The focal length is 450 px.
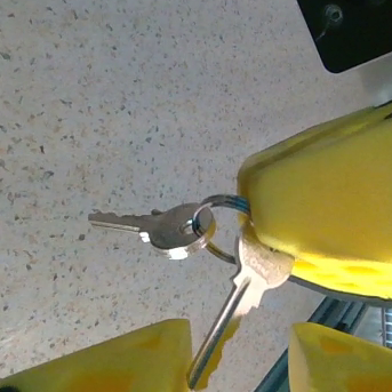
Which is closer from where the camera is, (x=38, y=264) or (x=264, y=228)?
(x=264, y=228)

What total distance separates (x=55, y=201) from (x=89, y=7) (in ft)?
0.325

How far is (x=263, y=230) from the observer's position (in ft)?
0.306

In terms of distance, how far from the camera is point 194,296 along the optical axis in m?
0.307

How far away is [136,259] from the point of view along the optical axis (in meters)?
0.260

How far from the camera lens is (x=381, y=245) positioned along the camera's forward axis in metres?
0.089

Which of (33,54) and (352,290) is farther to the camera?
(33,54)

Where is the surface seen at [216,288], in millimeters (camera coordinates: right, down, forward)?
(15, 68, 328)

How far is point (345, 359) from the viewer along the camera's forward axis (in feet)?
0.234

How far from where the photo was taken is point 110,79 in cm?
23.8

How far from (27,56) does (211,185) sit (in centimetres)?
15.8

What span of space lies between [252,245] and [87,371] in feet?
0.133

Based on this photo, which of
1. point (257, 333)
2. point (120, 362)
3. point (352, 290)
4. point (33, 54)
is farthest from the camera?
point (257, 333)

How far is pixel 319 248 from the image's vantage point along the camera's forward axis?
3.59 inches

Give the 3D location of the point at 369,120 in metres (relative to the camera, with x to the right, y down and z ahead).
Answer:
(0.040, -0.017, 0.099)

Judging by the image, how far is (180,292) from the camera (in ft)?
0.962

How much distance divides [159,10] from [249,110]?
0.395ft

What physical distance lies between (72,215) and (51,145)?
1.39 inches

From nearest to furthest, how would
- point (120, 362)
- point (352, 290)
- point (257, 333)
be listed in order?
point (120, 362) < point (352, 290) < point (257, 333)

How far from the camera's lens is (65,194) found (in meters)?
0.219

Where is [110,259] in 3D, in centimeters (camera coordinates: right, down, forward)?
(-4.5, 3.4, 24.3)
